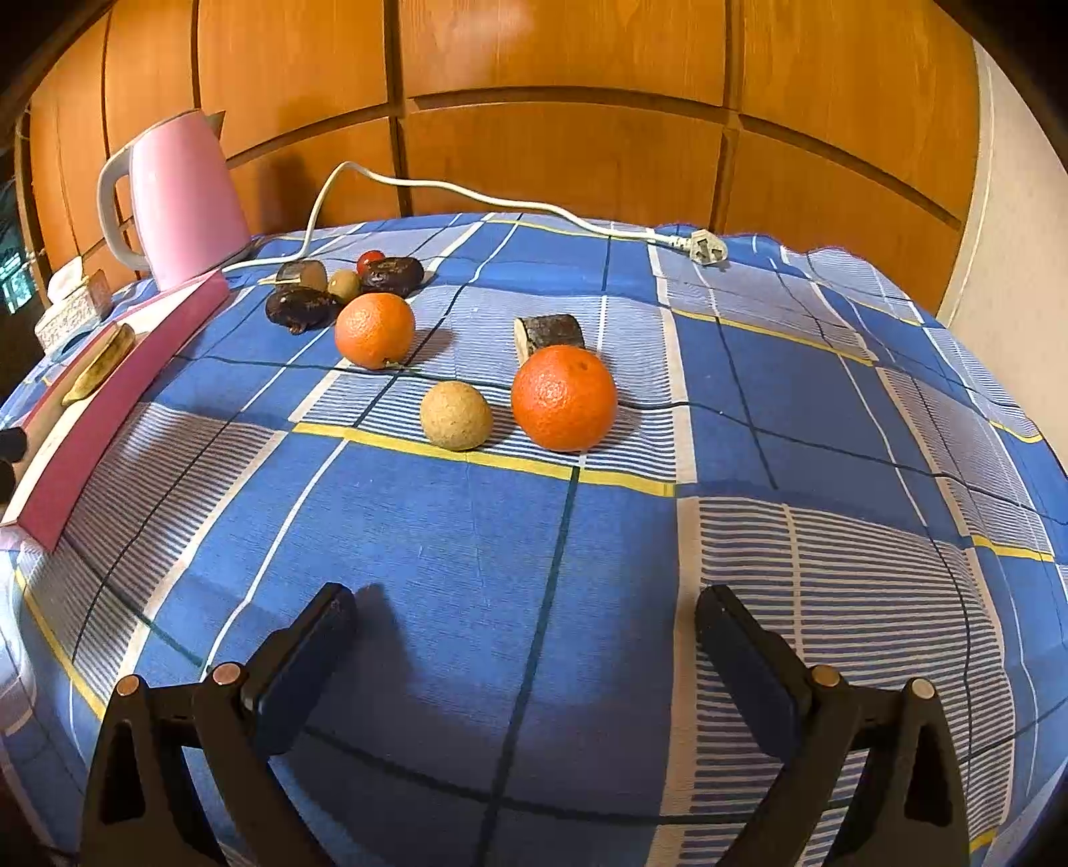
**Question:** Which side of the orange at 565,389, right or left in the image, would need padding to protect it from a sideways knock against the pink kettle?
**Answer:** left

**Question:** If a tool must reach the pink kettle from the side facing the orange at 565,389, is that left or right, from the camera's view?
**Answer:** right

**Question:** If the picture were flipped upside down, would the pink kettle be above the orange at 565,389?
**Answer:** no

